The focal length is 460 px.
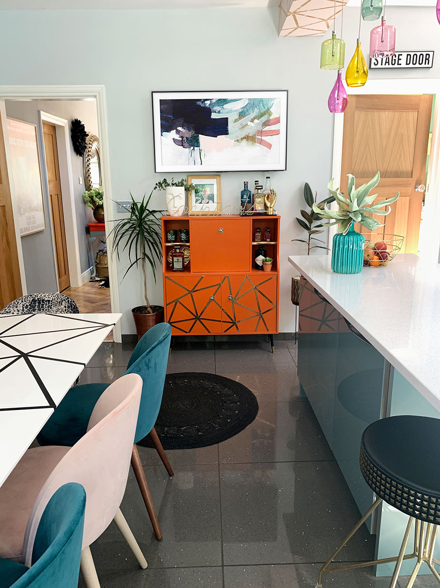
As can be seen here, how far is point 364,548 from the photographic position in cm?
187

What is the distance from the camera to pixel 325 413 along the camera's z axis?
2.47 meters

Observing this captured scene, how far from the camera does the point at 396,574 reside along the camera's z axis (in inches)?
53.3

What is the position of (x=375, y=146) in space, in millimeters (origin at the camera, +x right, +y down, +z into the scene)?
(1413, -1341, 4160)

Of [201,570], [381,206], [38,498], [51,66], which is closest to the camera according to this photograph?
[38,498]

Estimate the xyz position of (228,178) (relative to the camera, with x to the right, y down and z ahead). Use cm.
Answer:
(8, -103, 410)

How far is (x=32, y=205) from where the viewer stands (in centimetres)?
504

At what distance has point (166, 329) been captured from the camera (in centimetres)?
193

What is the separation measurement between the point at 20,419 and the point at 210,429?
1609mm

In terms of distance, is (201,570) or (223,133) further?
(223,133)

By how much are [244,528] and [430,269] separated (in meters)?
1.71

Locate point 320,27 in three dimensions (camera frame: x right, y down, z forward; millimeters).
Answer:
(775, -2051, 3521)

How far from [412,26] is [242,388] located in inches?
130

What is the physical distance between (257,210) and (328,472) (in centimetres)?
231

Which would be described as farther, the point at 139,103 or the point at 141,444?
the point at 139,103

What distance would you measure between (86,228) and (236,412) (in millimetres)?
5091

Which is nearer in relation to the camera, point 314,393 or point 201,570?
point 201,570

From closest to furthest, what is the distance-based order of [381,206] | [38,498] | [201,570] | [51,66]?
[38,498] < [201,570] < [381,206] < [51,66]

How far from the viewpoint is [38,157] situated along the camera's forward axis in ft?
17.4

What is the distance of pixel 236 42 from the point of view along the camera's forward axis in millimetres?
3848

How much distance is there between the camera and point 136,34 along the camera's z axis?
150 inches

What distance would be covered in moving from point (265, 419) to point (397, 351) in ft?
5.43

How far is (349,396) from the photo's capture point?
2.03m
